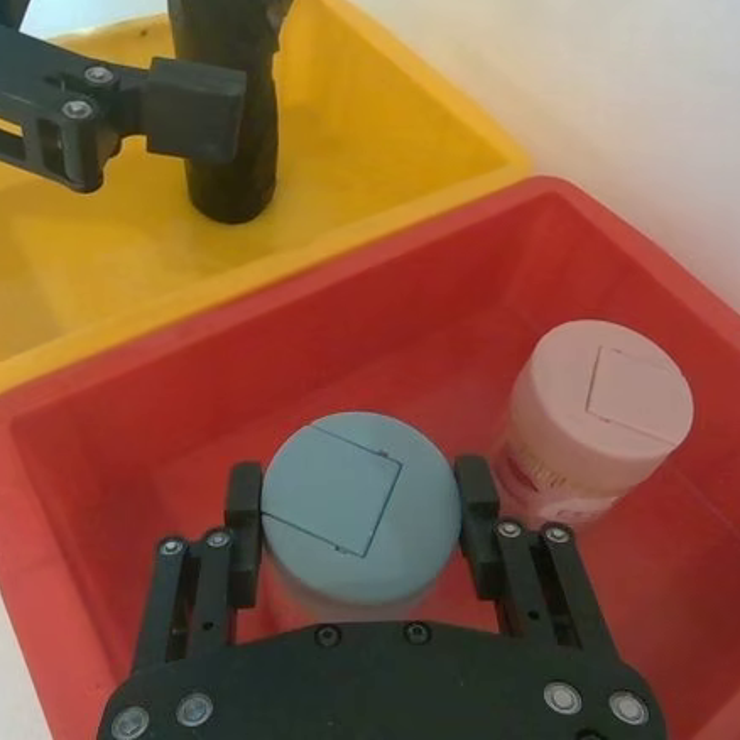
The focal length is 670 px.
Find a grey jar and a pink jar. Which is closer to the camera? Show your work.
Grey jar: pixel (359, 509), depth ≈ 16.4 cm
Pink jar: pixel (597, 419), depth ≈ 19.3 cm
Comparison: 16.4 < 19.3
Answer: grey jar
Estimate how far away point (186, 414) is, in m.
0.239
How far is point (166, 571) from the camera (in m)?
0.141
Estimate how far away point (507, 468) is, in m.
0.224
